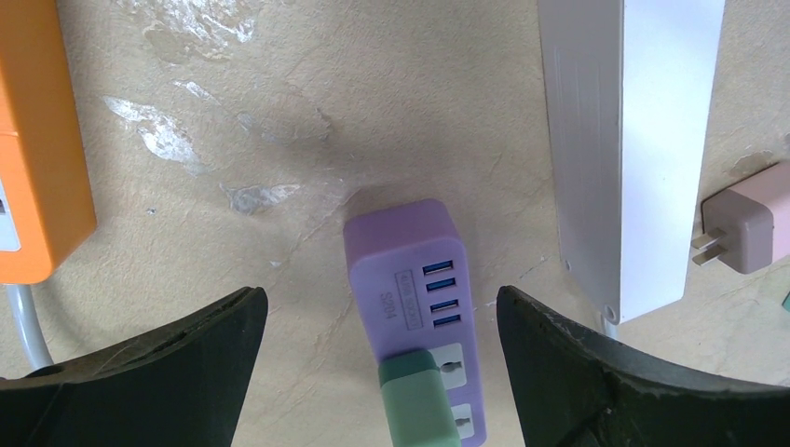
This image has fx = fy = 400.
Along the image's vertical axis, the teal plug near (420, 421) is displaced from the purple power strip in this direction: down.
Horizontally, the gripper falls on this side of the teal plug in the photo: left
